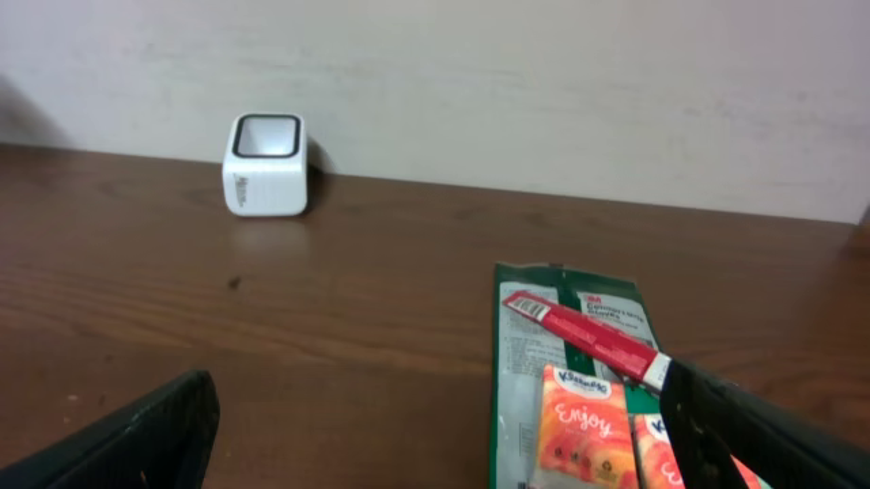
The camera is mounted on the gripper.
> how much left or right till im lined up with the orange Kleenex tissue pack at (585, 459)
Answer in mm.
right: 79 mm
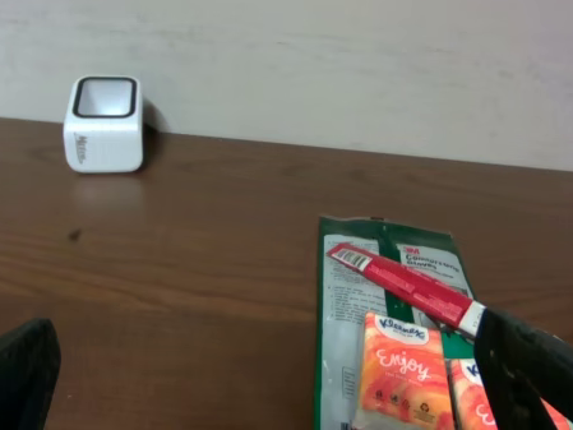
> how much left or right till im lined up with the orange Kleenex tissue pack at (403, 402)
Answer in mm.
right: 78 mm
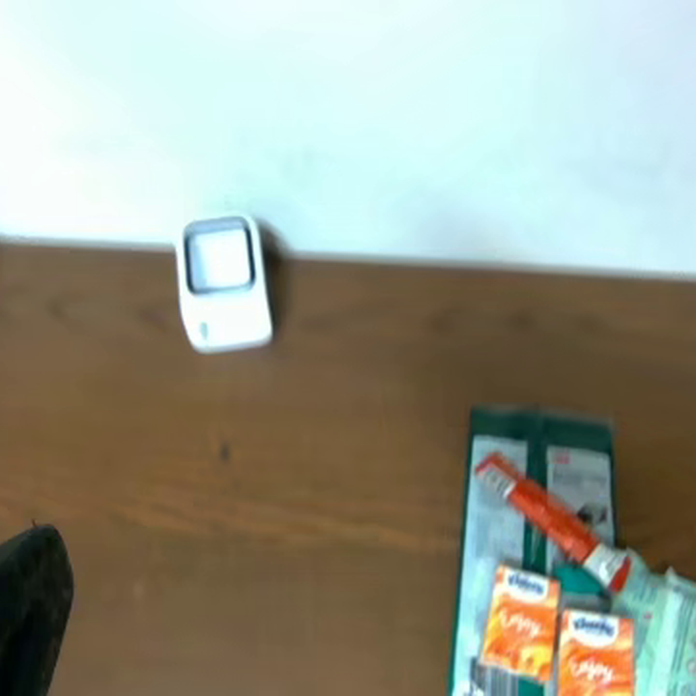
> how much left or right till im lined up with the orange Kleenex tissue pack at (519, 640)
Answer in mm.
right: 107 mm
